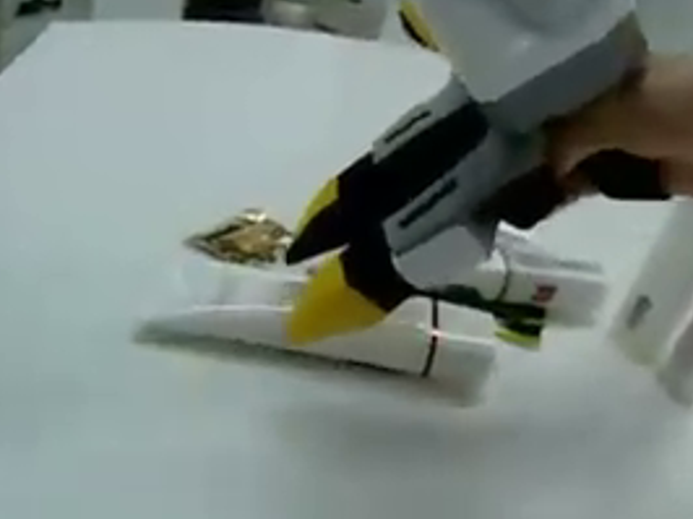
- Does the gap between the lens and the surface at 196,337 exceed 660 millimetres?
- No
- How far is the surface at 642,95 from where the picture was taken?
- About 165 millimetres
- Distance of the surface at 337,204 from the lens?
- About 261 millimetres
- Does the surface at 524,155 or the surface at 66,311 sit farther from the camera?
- The surface at 66,311
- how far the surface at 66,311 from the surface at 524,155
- About 245 millimetres
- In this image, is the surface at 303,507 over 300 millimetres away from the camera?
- No
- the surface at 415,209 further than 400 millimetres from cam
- No
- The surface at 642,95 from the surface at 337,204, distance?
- About 144 millimetres
